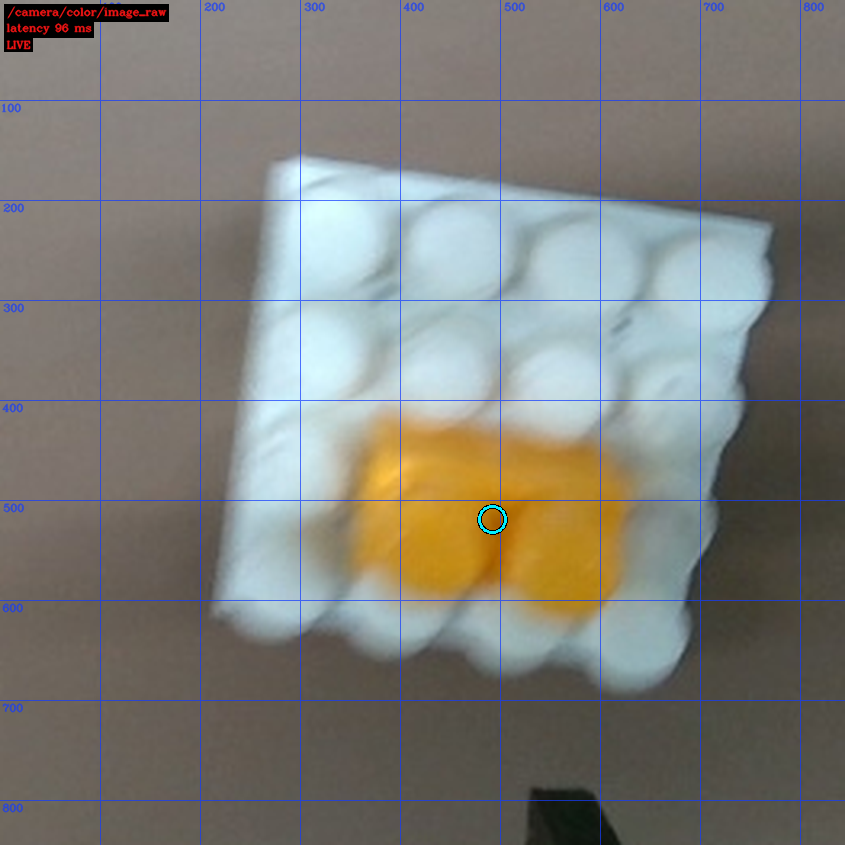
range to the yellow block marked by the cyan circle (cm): 29.6
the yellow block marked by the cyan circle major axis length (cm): 6.5
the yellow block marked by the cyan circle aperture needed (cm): 4.1
